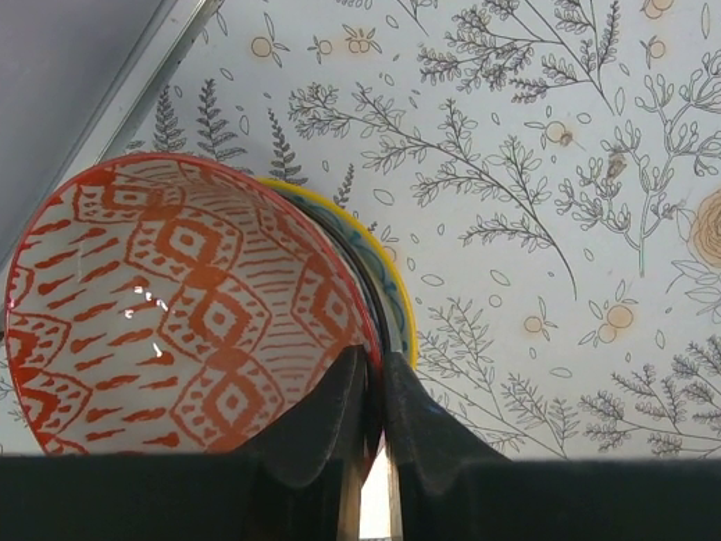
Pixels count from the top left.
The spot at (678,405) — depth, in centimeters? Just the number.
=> 26.6
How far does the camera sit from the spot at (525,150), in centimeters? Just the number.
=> 24.6
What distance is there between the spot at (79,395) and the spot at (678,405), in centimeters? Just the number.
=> 26.9
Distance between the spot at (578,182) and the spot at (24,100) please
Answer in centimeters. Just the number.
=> 24.4
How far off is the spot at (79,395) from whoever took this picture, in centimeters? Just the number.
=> 17.4
